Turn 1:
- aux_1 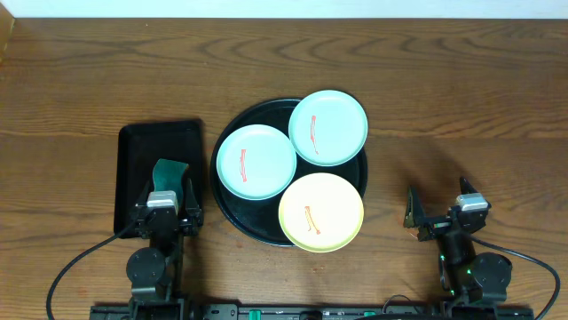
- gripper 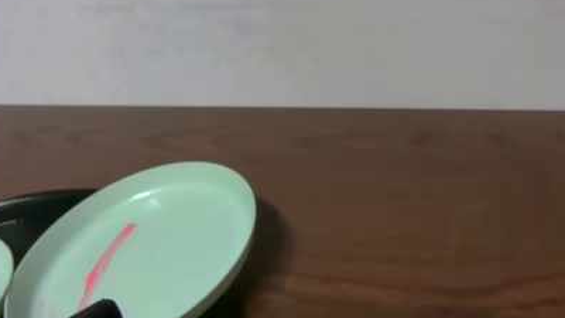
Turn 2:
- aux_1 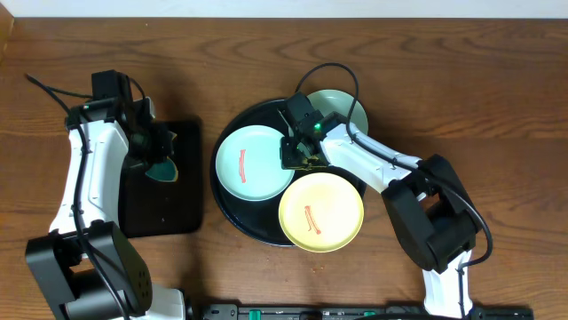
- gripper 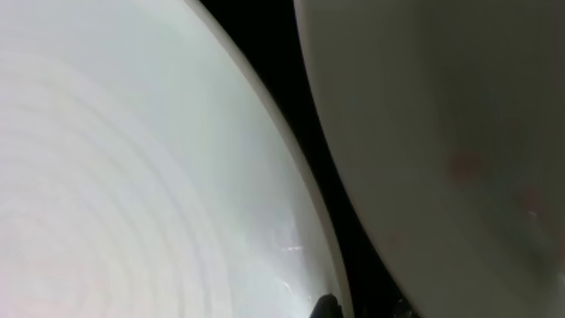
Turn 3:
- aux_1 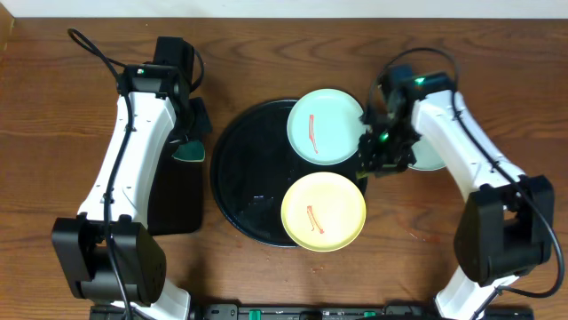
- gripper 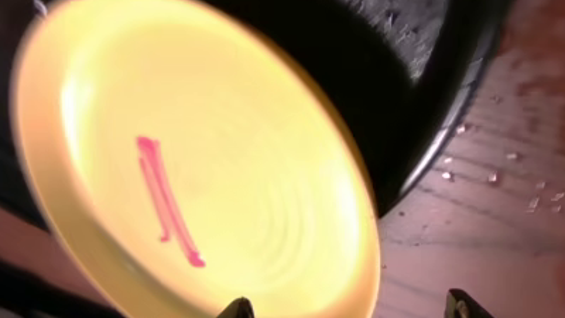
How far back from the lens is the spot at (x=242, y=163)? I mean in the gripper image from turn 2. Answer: Approx. 10.2 cm
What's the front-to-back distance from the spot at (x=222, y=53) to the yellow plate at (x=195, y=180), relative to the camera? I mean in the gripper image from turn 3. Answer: Approx. 4.6 cm
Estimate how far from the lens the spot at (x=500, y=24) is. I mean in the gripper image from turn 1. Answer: Approx. 52.0 cm
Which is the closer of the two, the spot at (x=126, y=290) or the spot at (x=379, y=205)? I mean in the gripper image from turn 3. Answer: The spot at (x=379, y=205)
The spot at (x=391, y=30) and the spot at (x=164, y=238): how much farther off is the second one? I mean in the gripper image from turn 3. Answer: Approx. 10.1 cm
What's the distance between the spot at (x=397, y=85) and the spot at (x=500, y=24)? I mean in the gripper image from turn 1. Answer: Approx. 14.4 cm
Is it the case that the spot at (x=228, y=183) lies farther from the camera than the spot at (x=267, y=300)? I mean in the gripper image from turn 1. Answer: Yes
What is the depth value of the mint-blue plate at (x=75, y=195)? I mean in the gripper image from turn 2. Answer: Approx. 12.3 cm
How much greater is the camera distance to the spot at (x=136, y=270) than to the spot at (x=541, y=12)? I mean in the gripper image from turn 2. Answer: Approx. 5.1 cm
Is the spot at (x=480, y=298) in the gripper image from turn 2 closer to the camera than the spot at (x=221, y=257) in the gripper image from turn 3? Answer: Yes
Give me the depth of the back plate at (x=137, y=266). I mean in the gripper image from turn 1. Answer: Approx. 36.2 cm
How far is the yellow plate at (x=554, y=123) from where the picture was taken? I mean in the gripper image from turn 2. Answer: Approx. 7.5 cm
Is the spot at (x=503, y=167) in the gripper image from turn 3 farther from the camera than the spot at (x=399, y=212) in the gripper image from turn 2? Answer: Yes
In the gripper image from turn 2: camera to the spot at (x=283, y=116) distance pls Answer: Approx. 9.7 cm
